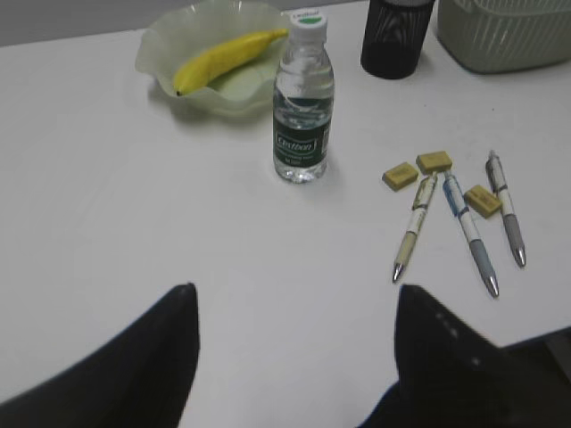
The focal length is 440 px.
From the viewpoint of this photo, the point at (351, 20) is 0.685 meters away.
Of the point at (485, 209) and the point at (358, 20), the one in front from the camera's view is the point at (485, 209).
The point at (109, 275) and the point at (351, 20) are 0.520 meters apart.
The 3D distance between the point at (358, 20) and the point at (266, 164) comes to 0.340 meters.
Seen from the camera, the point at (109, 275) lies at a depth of 0.397 meters.
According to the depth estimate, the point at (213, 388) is 0.336 meters from the camera.
